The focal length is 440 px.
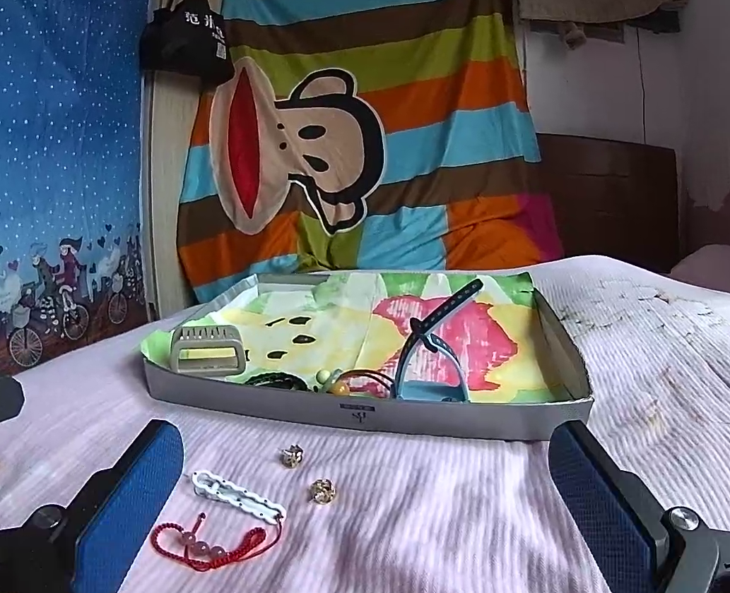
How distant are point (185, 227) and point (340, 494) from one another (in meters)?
1.420

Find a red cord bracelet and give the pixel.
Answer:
[210,545]

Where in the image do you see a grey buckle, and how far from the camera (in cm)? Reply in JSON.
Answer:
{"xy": [208, 356], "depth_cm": 33.5}

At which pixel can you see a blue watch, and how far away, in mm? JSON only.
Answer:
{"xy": [430, 368], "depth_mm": 372}

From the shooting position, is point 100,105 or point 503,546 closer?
point 503,546

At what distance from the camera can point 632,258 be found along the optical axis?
1474 mm

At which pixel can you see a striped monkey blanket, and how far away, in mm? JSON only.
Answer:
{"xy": [359, 121], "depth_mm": 1552}

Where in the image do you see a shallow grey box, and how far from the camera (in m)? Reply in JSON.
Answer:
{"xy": [373, 416], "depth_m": 0.281}

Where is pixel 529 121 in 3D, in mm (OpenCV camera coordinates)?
(631, -673, 1485)

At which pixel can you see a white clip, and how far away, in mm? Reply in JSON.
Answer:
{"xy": [239, 495], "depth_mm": 219}

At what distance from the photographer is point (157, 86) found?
1.219 metres

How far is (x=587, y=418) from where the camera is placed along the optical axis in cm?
26.2

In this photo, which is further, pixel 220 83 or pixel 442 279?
pixel 220 83

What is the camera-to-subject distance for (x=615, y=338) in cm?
36.7

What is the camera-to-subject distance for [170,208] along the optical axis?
4.569 feet

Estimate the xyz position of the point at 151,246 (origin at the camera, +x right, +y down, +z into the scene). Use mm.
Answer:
(-718, -169, 1334)

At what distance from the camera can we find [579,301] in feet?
1.471

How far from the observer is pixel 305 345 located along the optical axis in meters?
0.417

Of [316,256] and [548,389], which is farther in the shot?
[316,256]

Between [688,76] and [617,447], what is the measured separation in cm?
182.2

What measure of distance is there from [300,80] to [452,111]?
1.983 feet

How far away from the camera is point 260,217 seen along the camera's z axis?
1.380m

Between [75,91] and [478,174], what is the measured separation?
4.209 feet
